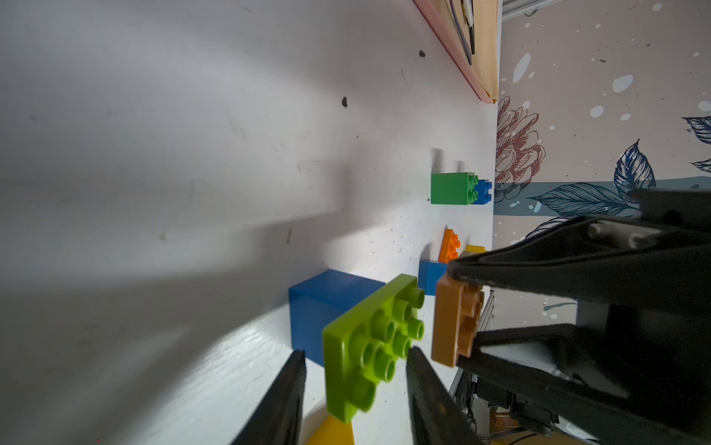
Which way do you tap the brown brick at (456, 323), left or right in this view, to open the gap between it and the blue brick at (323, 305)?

Right.

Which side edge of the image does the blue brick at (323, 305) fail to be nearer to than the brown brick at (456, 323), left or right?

Right.

